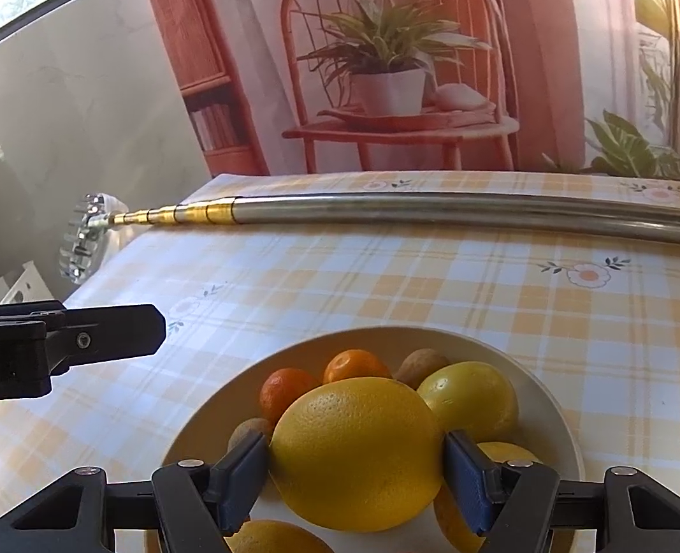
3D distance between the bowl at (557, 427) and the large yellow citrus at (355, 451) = 11.6 cm.
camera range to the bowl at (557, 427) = 18.3 cm.
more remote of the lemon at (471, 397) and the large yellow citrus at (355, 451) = The lemon.
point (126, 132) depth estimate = 125.4 cm.
